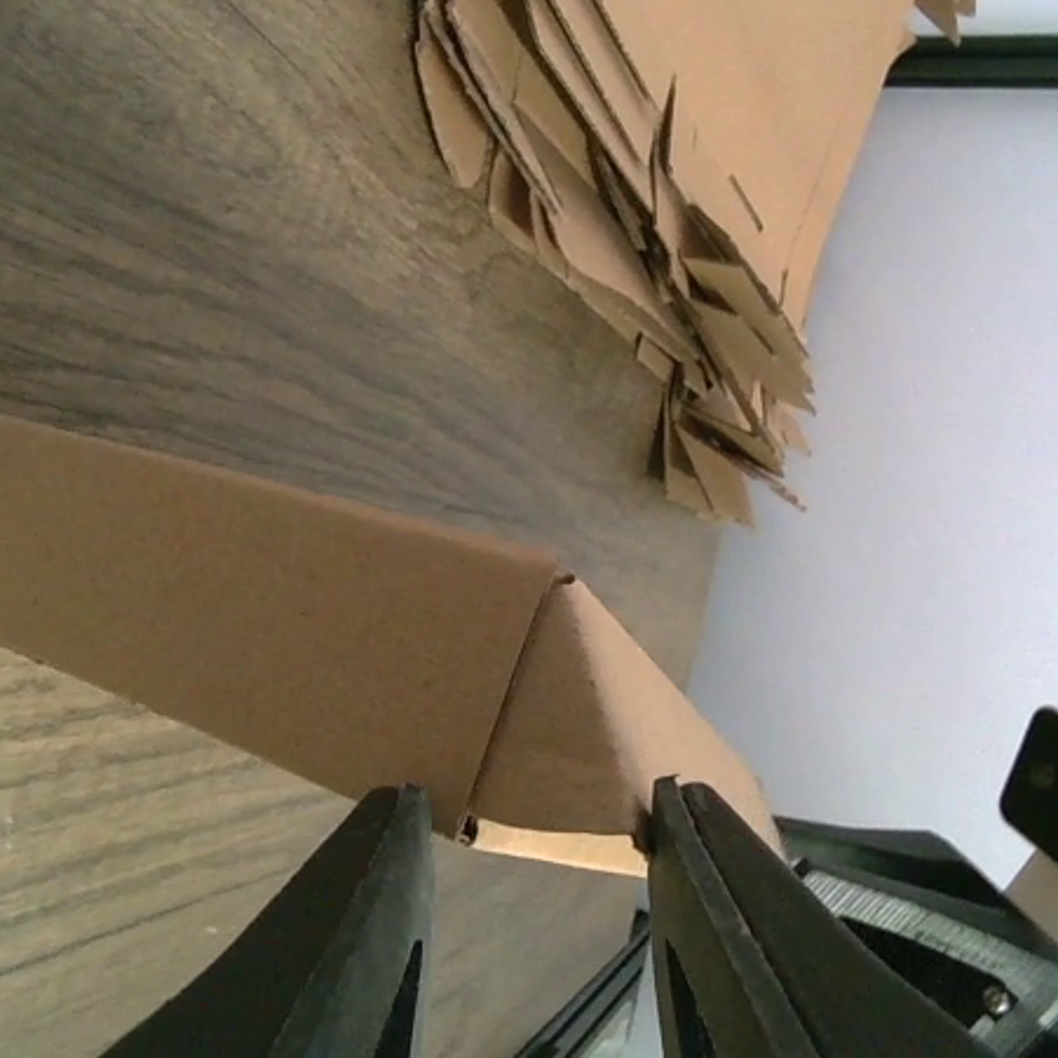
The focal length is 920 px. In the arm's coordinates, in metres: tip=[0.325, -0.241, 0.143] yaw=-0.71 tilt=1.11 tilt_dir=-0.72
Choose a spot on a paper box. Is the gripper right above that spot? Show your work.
Paper box: pixel (362, 646)
Going straight down, the gripper lands at: (473, 813)
Error right in the picture ≈ 0.007 m, ignoring height (the point only appears left of the landing spot because of the viewpoint)
Error up in the picture ≈ 0.012 m
Picture right, in the arm's axes = (cos(yaw), sin(yaw)) = (cos(-0.71), sin(-0.71)) = (0.758, -0.652)
Picture up, in the arm's axes = (-sin(yaw), cos(yaw)) = (0.652, 0.758)
Move = error right * picture right + error up * picture up = 0.007 * (0.758, -0.652) + 0.012 * (0.652, 0.758) = (0.013, 0.005) m
Target = tip + move = (0.325, -0.241) + (0.013, 0.005) = (0.338, -0.236) m
Distance to move = sqrt(0.013^2 + 0.005^2) = 0.014 m
Lined up (within 0.02 m)? 0.014 < 0.02, so yes
